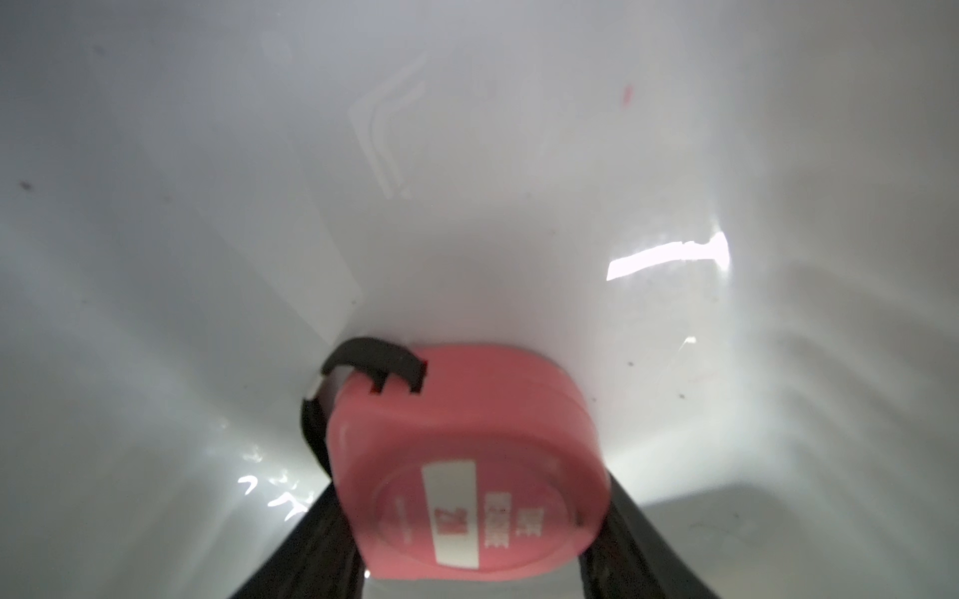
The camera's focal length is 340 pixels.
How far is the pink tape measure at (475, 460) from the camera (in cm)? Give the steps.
Physical size ≈ 5.4 cm
Edges: (329, 458), (602, 463)
Size in the image = sqrt((602 - 329)^2 + (463 - 458)^2) = 273 px
Distance from the camera = focal length * physical size / size in the image = 340 * 5.4 / 273 = 6.7 cm
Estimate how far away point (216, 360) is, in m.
0.079
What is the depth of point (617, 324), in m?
0.069
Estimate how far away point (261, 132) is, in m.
0.052
